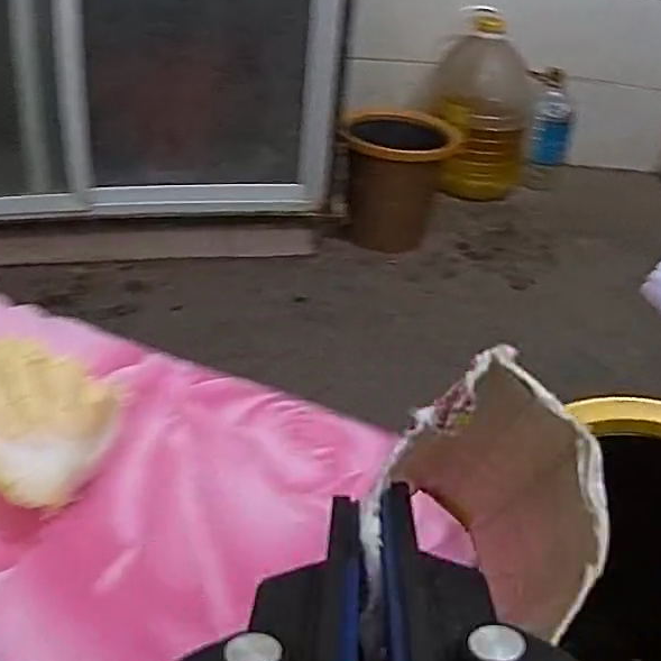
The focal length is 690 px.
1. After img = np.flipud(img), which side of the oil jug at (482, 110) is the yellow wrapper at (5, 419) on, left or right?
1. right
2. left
2
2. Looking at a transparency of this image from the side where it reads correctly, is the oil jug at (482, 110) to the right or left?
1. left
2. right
2
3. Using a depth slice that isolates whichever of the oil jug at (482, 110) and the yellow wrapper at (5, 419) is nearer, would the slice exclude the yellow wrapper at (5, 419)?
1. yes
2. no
2
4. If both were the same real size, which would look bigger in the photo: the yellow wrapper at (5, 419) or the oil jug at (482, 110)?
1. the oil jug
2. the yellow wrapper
2
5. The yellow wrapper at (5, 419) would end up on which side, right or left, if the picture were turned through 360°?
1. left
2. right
1
